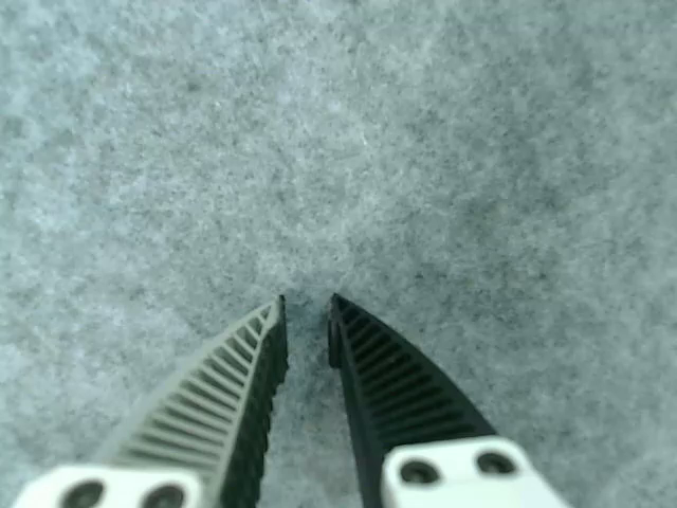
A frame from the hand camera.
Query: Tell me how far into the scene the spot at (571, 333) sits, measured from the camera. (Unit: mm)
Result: 131
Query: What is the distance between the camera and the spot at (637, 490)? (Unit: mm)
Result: 147
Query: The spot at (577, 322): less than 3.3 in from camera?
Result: no
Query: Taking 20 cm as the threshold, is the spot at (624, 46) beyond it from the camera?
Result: no
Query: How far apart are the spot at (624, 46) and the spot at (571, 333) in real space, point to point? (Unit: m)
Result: 0.074
